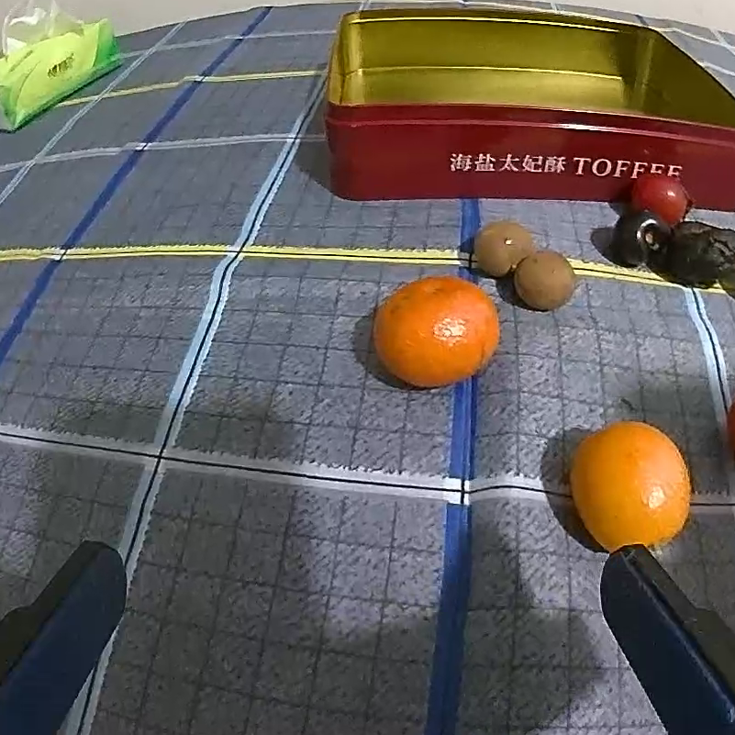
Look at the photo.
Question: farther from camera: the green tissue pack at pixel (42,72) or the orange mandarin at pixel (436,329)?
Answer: I'd go with the green tissue pack.

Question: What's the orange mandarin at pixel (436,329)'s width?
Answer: It's about 4.3 centimeters across.

